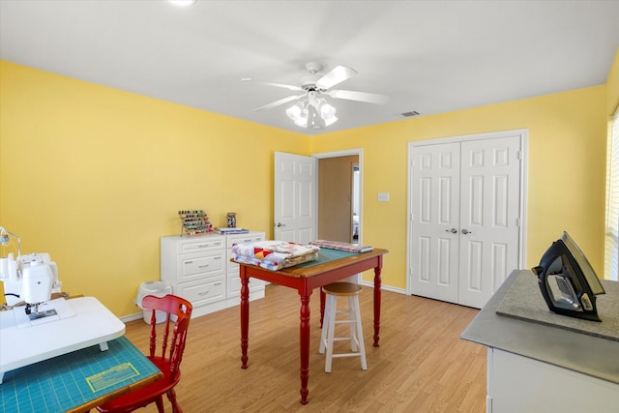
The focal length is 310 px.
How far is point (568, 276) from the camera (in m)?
1.205
